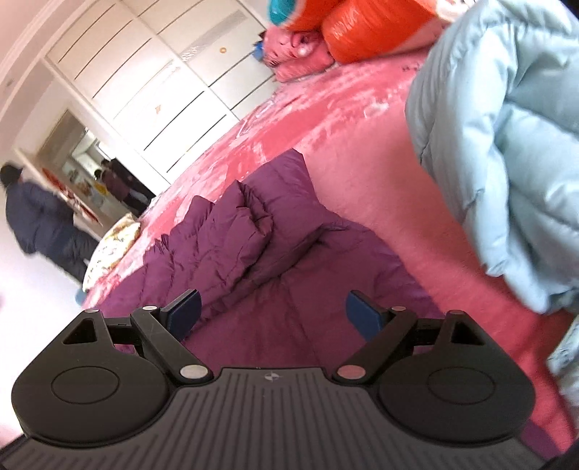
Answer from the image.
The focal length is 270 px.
[INFO] deeper of the spot at pixel (473, 299) and the spot at pixel (210, 113): the spot at pixel (210, 113)
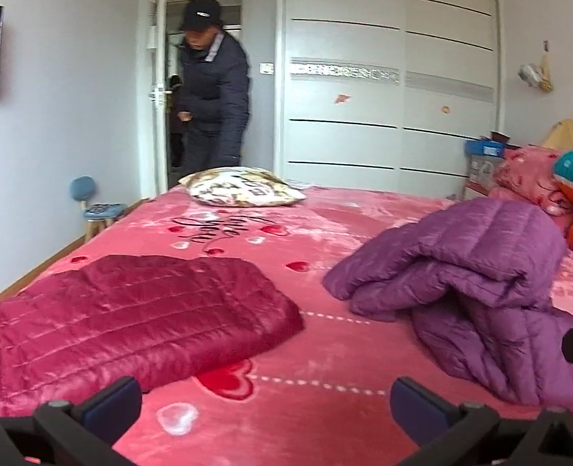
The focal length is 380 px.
[INFO] deeper of the spot at pixel (322, 418) and the spot at pixel (91, 450): the spot at pixel (322, 418)
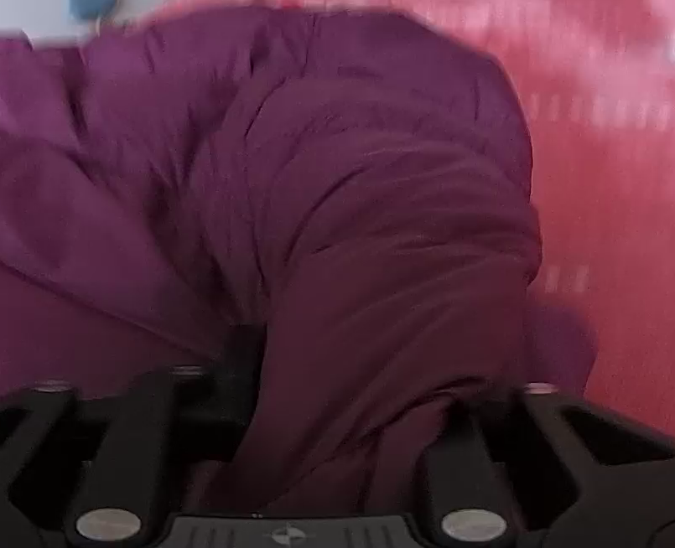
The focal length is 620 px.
[INFO] deeper of the spot at pixel (574, 422) and the spot at pixel (147, 509): the spot at pixel (574, 422)
